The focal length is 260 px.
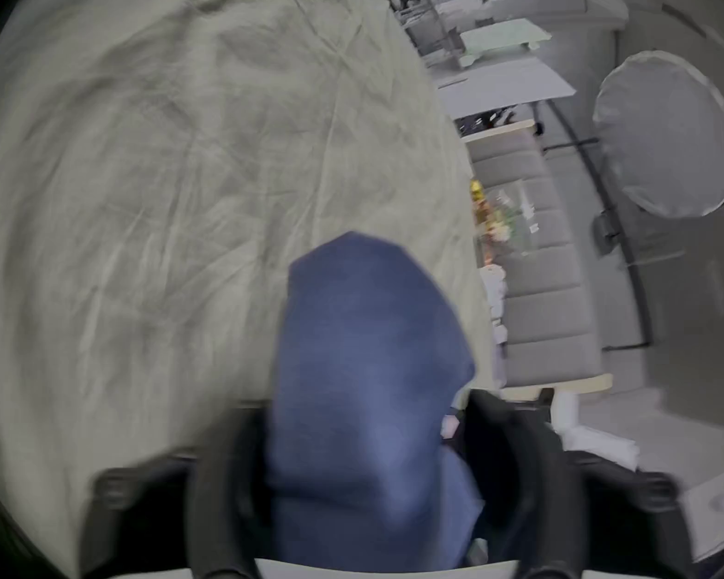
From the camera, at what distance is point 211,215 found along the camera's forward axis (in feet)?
0.261

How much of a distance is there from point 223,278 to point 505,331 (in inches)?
33.57

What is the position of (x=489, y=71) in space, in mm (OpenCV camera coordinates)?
(1551, -2782, 2295)

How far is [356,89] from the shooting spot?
182 mm

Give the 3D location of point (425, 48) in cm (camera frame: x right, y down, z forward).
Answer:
(100.4, -429.5, 326.7)

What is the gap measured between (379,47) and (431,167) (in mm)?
202

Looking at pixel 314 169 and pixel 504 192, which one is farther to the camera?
pixel 504 192

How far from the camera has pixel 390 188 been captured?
0.213 meters

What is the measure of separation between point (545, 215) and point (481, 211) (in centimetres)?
30.3

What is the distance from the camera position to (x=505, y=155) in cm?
93.3

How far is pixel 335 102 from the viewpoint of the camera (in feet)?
0.500

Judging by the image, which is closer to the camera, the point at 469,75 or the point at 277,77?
the point at 277,77

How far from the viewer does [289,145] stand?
0.113m

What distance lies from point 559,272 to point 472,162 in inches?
24.56

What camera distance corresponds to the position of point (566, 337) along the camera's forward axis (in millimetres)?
686

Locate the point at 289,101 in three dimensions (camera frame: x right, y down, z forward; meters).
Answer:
(-0.041, -0.098, 0.113)

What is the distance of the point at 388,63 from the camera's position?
0.280 m

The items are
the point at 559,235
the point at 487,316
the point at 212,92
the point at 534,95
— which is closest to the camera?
the point at 212,92

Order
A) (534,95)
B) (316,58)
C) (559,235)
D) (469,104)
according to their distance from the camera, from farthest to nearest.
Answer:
(469,104) > (534,95) > (559,235) > (316,58)

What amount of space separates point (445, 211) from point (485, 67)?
371.5 centimetres

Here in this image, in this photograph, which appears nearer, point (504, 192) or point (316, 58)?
point (316, 58)

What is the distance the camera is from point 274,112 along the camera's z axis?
104mm

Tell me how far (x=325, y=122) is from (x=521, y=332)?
884mm
